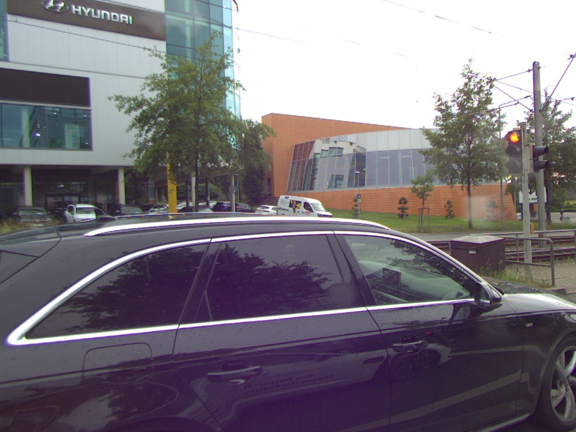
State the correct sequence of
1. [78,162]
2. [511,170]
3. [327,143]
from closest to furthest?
[511,170] → [78,162] → [327,143]

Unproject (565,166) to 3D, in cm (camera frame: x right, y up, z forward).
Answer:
(2672, 451, 3932)

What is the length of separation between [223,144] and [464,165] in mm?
21114

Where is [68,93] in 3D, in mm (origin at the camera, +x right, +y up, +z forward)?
(-15600, 8354, 30824)

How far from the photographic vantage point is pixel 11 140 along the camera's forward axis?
29.5 m

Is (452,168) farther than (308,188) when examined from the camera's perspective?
No

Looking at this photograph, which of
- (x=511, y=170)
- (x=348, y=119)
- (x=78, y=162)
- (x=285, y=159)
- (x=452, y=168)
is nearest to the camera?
(x=511, y=170)

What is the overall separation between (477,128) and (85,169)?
35098mm

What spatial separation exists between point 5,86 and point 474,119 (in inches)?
1369

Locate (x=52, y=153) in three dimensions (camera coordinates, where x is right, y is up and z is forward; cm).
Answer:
(-1651, 422, 3057)

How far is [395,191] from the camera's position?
52.4 metres

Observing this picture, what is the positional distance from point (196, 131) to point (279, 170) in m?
40.6

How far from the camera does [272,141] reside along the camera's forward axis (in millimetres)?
63109

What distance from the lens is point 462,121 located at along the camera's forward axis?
33430 mm

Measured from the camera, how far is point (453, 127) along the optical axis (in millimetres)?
35362

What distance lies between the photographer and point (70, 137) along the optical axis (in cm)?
3115

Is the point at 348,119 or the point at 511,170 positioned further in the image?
the point at 348,119

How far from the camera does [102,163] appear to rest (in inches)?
1413

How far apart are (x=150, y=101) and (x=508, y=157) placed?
20849 mm

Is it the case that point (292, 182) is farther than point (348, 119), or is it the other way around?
point (348, 119)

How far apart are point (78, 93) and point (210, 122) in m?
13.7

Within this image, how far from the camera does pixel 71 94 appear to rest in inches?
1222

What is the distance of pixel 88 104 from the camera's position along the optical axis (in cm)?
3164
